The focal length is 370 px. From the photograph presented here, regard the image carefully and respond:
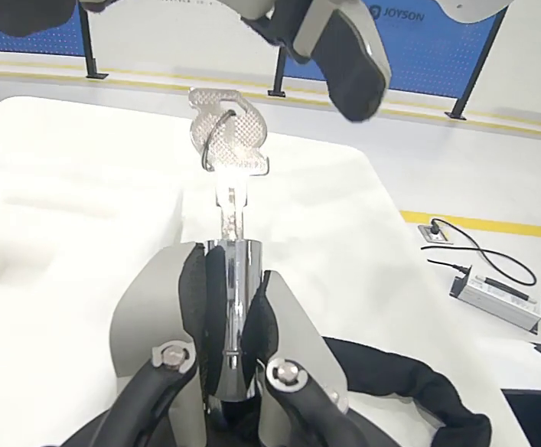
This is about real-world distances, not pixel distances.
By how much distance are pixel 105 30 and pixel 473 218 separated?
2.745 meters

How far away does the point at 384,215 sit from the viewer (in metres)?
0.483

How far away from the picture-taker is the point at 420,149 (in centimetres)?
259.6

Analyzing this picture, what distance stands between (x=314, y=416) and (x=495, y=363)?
2.284 ft

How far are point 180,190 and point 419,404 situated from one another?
273 mm

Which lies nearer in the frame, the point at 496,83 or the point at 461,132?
the point at 461,132

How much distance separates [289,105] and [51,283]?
2.843 meters

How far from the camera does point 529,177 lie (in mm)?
2507

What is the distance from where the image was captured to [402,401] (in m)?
0.250

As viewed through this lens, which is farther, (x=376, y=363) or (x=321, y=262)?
(x=321, y=262)

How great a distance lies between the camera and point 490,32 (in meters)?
2.949

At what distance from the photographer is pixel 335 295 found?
1.102ft

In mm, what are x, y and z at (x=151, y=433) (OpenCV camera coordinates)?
(-25, 44, 70)

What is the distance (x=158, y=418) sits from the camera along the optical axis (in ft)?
0.239

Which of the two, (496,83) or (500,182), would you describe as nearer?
(500,182)

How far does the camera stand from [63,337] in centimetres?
19.4

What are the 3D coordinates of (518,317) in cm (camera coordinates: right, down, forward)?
(84.3, 31.6, 126.5)

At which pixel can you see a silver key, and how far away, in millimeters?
(230,155), 127 millimeters
